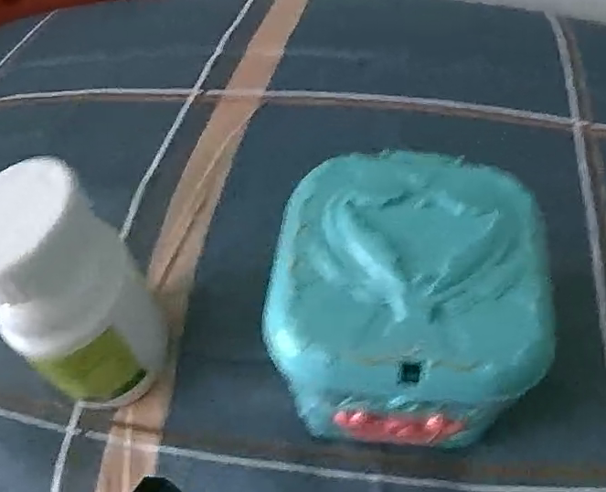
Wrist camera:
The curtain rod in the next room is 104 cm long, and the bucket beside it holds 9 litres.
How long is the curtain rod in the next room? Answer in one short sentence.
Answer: The curtain rod is 104 cm long.
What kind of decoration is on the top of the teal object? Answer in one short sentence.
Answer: It has a raised, sculpted design of curved, leaf-like shapes.
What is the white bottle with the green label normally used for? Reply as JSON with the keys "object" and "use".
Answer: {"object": "white bottle", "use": "storing pills or supplements"}
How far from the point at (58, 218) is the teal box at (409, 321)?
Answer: 113 mm
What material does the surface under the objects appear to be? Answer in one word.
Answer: Fabric
